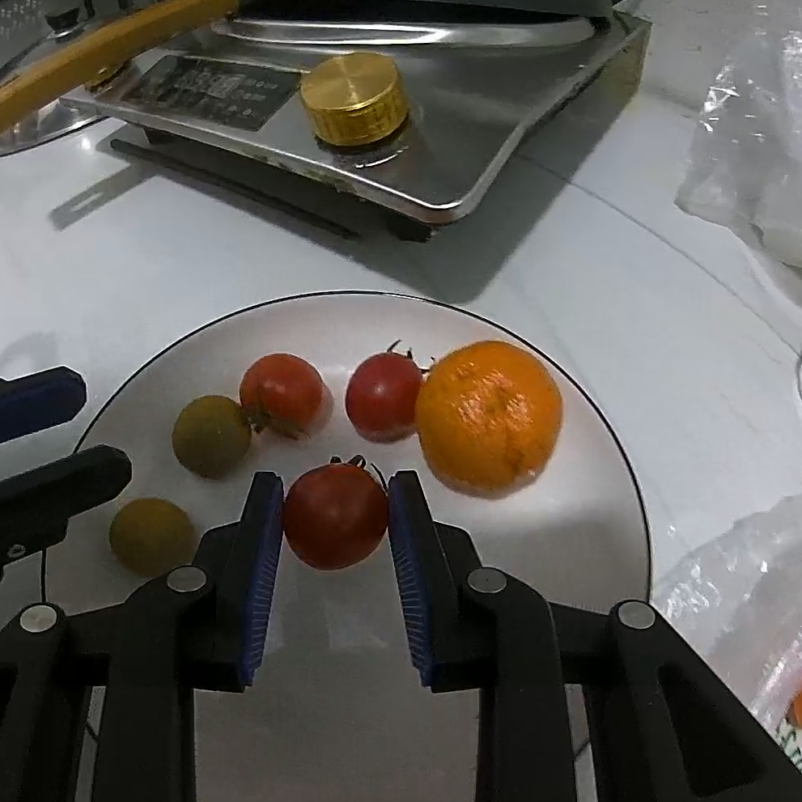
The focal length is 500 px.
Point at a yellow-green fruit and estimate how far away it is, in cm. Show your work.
Pixel: (212, 434)
Edges: (184, 408), (240, 464)
Size in the image = √((240 − 184)² + (464 − 408)²) = 79 px
Real size ≈ 2.6 cm
Depth = focal length × real size ÷ size in the image = 500 × 2.6 ÷ 79 = 16.5 cm
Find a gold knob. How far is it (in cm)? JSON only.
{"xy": [354, 101], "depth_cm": 15.9}
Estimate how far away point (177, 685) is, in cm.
5.6
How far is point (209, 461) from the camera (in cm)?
15.2
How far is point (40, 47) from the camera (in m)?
0.434
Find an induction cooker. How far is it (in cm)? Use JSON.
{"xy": [447, 150], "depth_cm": 17.0}
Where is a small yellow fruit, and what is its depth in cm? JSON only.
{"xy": [151, 536], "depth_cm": 13.3}
